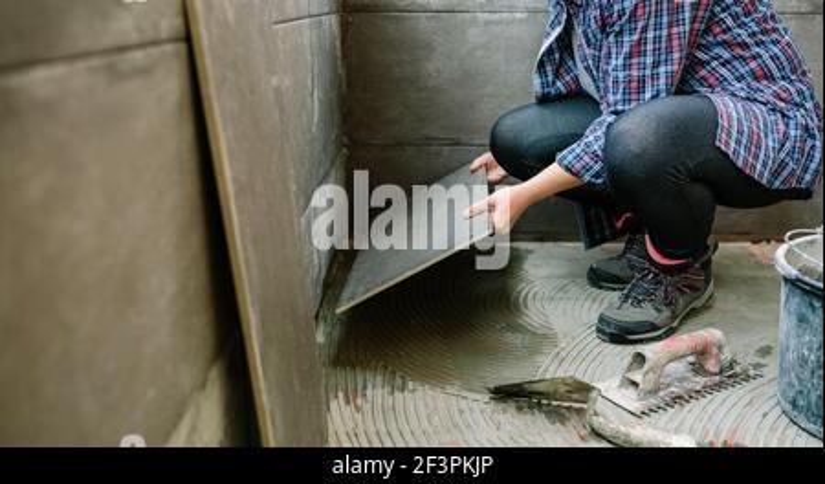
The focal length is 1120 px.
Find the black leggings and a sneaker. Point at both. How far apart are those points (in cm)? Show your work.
Black leggings: at (644, 165), depth ≈ 198.5 cm
Sneaker: at (657, 303), depth ≈ 210.5 cm
Offset in the image plane ≈ 25.4 cm
Depth offset = 210.5 - 198.5 = 12.0 cm
Total distance = sqrt(offset in the image plane^2 + depth offset^2) = sqrt(25.4^2 + 12.0^2) = 28.1 cm
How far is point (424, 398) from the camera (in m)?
1.910
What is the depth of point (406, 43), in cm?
260.3
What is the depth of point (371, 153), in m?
2.681
